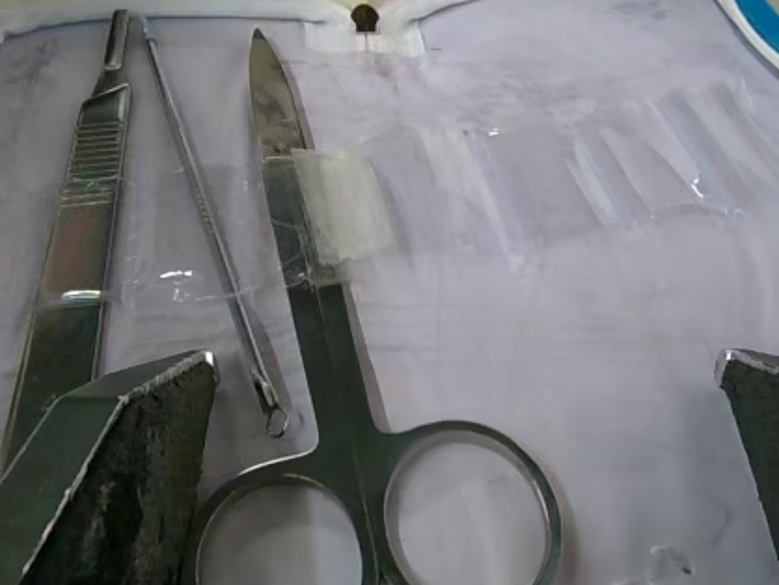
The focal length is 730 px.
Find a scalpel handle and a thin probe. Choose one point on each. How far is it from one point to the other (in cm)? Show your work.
Scalpel handle: at (73, 272), depth ≈ 11.2 cm
Thin probe: at (213, 258), depth ≈ 11.7 cm
Difference in the image plane ≈ 2.1 cm
Depth difference = 11.7 − 11.2 = 0.5 cm
Straight-line distance = √(difference in the image plane² + depth difference²) = √(2.1² + 0.5²) = 2.2 cm
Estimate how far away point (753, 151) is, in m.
0.137
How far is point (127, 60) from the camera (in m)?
0.152
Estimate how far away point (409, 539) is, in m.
0.092
